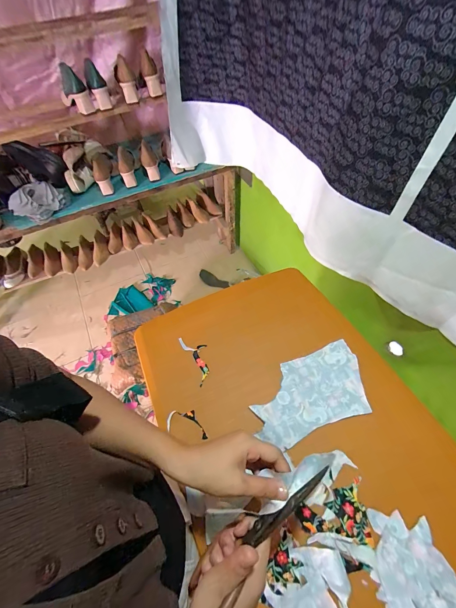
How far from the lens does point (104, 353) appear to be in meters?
1.332

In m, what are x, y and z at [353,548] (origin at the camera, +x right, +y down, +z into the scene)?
(0.196, 0.382, 0.407)

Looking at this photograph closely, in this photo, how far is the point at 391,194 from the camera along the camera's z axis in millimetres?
604

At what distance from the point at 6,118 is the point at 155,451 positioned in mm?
1365

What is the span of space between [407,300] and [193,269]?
1.106 meters

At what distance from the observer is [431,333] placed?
724mm

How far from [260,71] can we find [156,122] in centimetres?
59.0

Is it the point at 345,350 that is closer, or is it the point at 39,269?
the point at 345,350

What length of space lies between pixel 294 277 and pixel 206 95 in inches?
31.94

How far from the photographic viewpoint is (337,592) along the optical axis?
376 mm

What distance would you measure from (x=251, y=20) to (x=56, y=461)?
3.982 ft

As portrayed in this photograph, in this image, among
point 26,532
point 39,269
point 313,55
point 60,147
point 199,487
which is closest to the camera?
point 26,532

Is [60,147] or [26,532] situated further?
[60,147]

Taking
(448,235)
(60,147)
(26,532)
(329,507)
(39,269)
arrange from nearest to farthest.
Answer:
1. (26,532)
2. (329,507)
3. (448,235)
4. (60,147)
5. (39,269)

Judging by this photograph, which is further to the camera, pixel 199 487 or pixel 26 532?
pixel 199 487

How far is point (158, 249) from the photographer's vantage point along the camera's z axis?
173.8 cm

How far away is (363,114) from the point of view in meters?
0.562

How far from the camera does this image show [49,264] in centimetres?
134.3

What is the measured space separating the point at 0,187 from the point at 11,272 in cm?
44.3

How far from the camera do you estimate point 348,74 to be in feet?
1.911

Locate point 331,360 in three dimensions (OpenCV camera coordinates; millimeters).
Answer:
(227, 124, 583)

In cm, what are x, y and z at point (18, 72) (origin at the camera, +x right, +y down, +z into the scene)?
(-81.0, -89.4, 105.2)

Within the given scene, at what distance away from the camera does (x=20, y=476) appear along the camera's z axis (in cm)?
17.1
